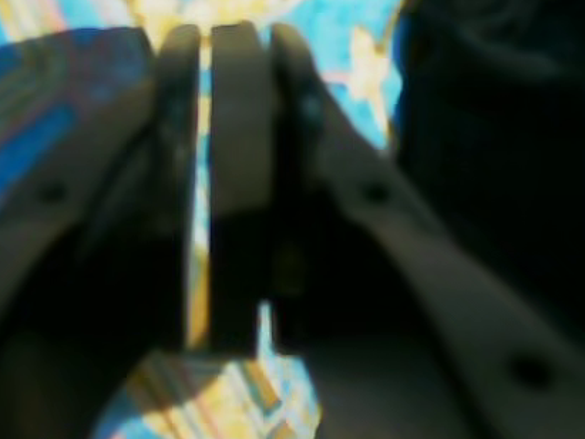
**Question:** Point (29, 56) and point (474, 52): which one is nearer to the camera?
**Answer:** point (29, 56)

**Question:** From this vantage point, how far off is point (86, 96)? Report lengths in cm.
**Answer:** 12.7

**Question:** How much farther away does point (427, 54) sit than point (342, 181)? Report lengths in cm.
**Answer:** 7.2

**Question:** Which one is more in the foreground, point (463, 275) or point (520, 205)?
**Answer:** point (463, 275)

